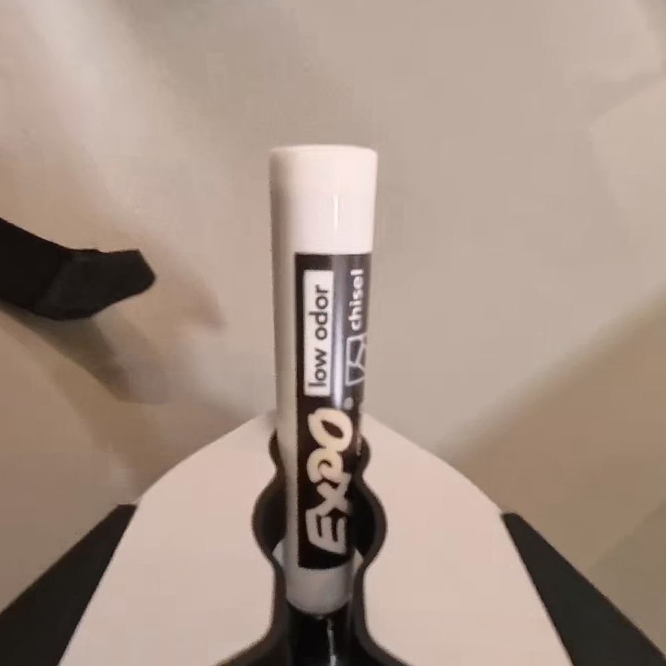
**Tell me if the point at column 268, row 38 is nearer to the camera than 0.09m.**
no

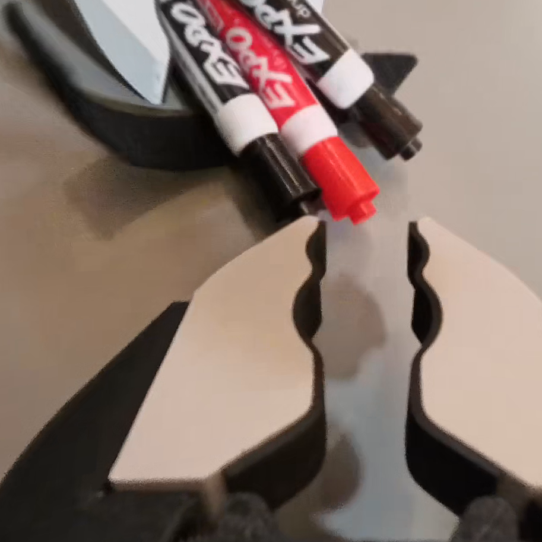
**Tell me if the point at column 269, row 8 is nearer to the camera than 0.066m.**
no

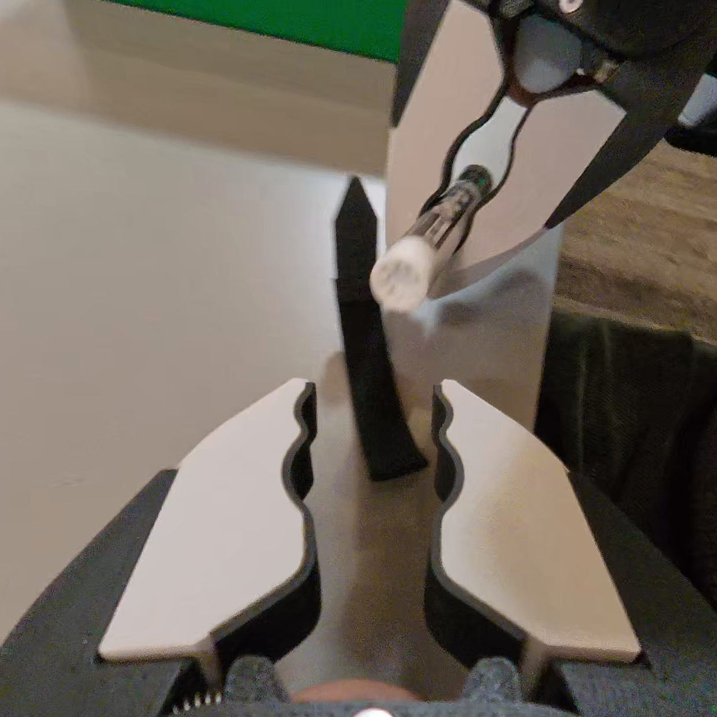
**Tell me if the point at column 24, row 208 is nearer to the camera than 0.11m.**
no

